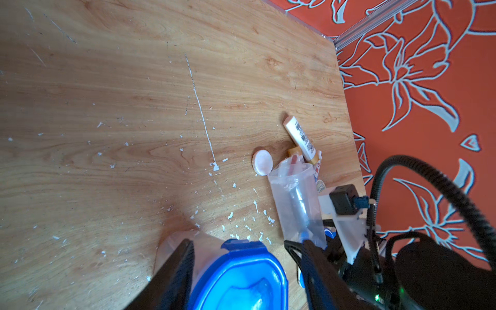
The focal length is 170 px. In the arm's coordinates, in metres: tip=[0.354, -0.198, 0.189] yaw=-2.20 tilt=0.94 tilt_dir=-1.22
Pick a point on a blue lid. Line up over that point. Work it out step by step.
Blue lid: pixel (243, 282)
Spot straight below the gripper: (171, 221)
Error right in the picture ≈ 0.014 m
Error up in the picture ≈ -0.026 m
Picture right, in the arm's axes = (cos(yaw), sin(yaw)) = (cos(-2.20), sin(-2.20)) = (-0.589, -0.808)
Picture up, in the arm's axes = (-sin(yaw), cos(yaw)) = (0.808, -0.589)
Move = error right * picture right + error up * picture up = 0.014 * (-0.589, -0.808) + (-0.026) * (0.808, -0.589) = (-0.029, 0.004) m
Goal = tip + move = (0.354, -0.198) + (-0.029, 0.004) = (0.325, -0.194) m
Distance to move = sqrt((-0.029)^2 + 0.004^2) = 0.029 m
Lined up already (within 0.02 m)? 0.029 >= 0.02, so no
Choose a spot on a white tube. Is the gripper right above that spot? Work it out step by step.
White tube: pixel (292, 125)
Spot straight below the gripper: (171, 221)
Error right in the picture ≈ 0.219 m
Error up in the picture ≈ 0.172 m
Picture right, in the arm's axes = (cos(yaw), sin(yaw)) = (cos(-2.20), sin(-2.20)) = (-0.589, -0.808)
Picture up, in the arm's axes = (-sin(yaw), cos(yaw)) = (0.808, -0.589)
Move = error right * picture right + error up * picture up = 0.219 * (-0.589, -0.808) + 0.172 * (0.808, -0.589) = (0.010, -0.278) m
Goal = tip + move = (0.354, -0.198) + (0.010, -0.278) = (0.364, -0.476) m
Distance to move = sqrt(0.010^2 + (-0.278)^2) = 0.278 m
Lined up (within 0.02 m)? 0.278 >= 0.02, so no
